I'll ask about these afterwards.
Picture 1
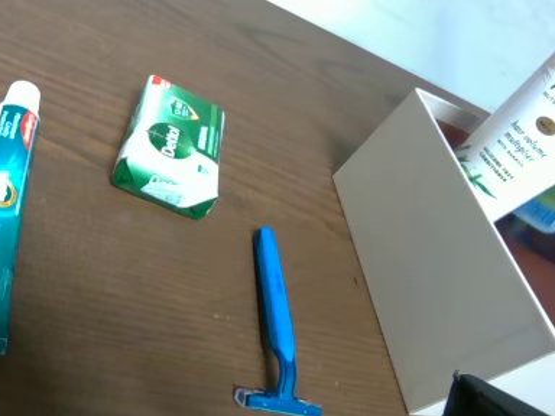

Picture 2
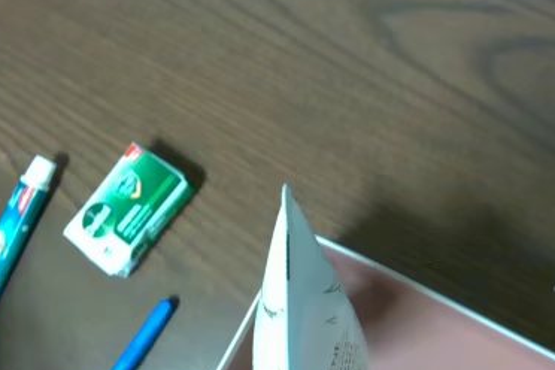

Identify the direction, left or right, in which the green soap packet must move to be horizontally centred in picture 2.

right

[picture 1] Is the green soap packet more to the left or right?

left

